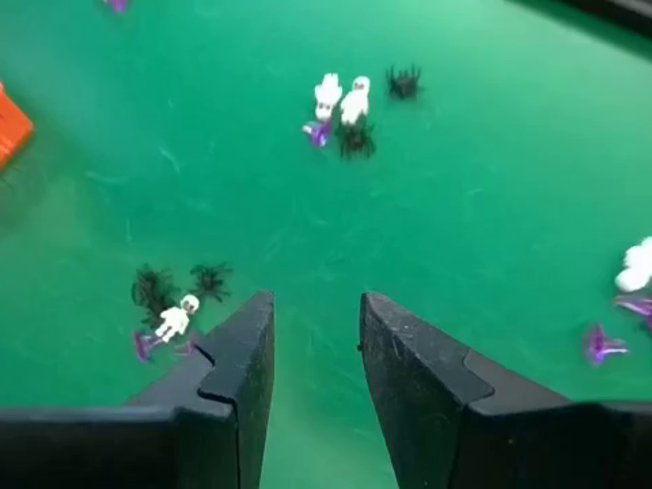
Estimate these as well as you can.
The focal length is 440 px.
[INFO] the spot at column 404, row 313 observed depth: 9.4 cm.
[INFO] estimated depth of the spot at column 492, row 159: 31.1 cm.
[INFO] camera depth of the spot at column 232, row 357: 7.1 cm.
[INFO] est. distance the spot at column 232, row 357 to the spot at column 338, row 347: 22.1 cm.
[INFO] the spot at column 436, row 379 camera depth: 6.8 cm.
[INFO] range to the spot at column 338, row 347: 28.5 cm.
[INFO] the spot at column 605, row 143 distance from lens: 30.6 cm.
